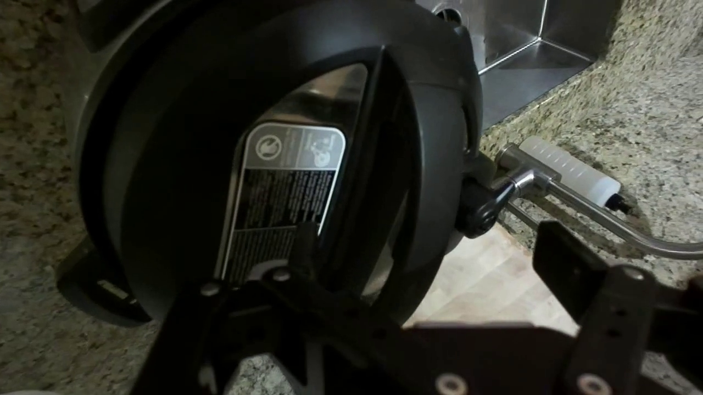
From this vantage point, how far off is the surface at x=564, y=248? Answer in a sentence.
The camera sees the surface at x=564, y=248 at a depth of 141 millimeters.
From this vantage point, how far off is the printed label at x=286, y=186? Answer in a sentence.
The camera sees the printed label at x=286, y=186 at a depth of 192 millimeters.
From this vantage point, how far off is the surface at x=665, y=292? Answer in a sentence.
The camera sees the surface at x=665, y=292 at a depth of 116 millimeters.
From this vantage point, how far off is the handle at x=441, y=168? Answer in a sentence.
The camera sees the handle at x=441, y=168 at a depth of 174 millimeters.
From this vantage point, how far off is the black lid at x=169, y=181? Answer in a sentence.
The camera sees the black lid at x=169, y=181 at a depth of 170 millimeters.
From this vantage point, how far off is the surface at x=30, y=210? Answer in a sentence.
The camera sees the surface at x=30, y=210 at a depth of 361 millimeters.
